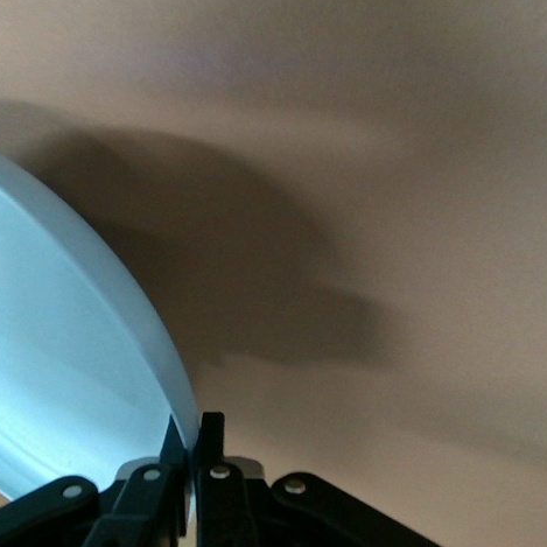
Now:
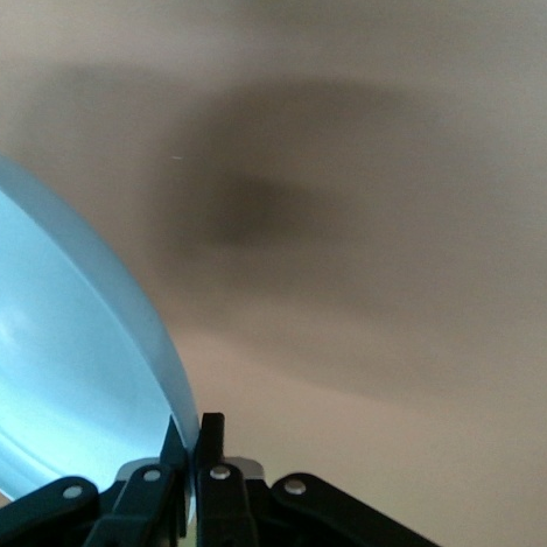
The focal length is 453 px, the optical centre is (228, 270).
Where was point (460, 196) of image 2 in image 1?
[114, 87]
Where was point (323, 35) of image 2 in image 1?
out of view
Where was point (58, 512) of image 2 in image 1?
on the gripper
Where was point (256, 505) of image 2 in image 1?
on the gripper
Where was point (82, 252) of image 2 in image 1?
moved
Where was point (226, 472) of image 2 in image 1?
on the gripper
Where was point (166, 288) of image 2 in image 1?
out of view
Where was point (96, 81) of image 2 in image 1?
out of view
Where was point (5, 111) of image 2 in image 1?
out of view
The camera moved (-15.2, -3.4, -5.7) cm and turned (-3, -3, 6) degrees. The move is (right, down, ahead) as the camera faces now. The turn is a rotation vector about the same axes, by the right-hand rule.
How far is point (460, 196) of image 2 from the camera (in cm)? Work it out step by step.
In image 1: (114, 87)
Lens distortion: small
Corrected for the turn = (114, 87) rotated by (3, 3, -6) degrees = (117, 73)
Disparity in x = 117 - 460 = -343 px
Pixels from centre = 117 - 228 = -111 px
Depth = (focal length * move right - pixels from centre * move ahead) / disparity = (453 * (-15.2) - (-111) * (-5.7)) / (-343) = (-6885.6 - 632.7) / (-343) = -7518.3 / (-343) = 21.9 cm
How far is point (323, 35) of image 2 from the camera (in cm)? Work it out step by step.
In image 1: out of view, so can't triangulate
Depth by eye: about 20.1 cm
